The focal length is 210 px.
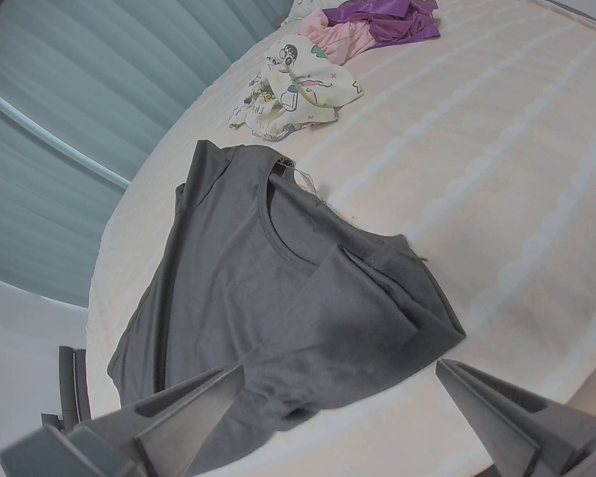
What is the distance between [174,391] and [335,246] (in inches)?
5.90

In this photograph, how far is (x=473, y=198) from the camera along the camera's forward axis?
13.2cm

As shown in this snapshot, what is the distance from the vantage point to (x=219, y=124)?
1.635 feet

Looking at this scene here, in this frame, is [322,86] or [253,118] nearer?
[322,86]

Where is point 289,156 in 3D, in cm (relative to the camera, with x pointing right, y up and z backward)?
(-1.3, 10.7, -27.2)

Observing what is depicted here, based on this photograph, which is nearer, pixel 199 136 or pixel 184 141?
pixel 199 136

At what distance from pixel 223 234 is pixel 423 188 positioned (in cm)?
23.3

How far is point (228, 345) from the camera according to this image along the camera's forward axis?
7.78 inches

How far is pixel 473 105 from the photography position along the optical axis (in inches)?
6.27

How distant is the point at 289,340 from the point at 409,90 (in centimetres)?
31.2

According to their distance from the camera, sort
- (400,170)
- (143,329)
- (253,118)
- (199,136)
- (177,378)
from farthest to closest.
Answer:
(199,136)
(143,329)
(253,118)
(177,378)
(400,170)

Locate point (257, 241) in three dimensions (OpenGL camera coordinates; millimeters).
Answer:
(-44, -4, -232)

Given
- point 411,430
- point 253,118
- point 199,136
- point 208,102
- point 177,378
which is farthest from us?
point 208,102

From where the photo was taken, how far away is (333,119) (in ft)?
0.842

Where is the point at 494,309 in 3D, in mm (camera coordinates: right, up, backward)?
(127, -44, -96)

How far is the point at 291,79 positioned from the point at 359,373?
1.018 ft

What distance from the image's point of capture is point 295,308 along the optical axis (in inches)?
6.93

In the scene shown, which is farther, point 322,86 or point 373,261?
point 322,86

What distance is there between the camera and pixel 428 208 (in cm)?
15.0

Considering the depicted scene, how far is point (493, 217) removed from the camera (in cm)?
11.7

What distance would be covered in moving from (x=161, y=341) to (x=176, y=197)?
25.0 cm

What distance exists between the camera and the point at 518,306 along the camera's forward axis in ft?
0.284

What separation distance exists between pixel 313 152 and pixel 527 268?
0.242m
